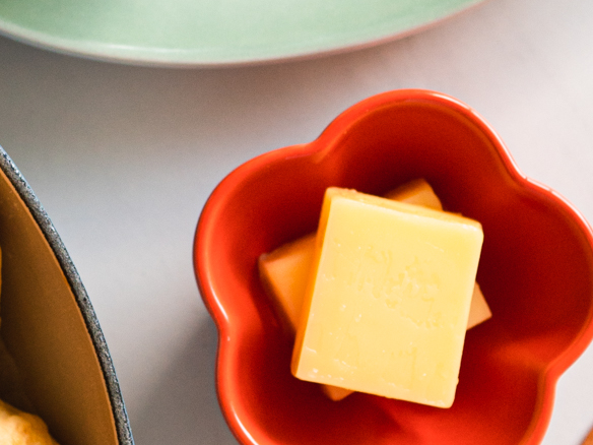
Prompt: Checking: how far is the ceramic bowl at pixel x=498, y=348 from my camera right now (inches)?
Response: By my estimate, the ceramic bowl at pixel x=498, y=348 is 16.0 in from the camera.

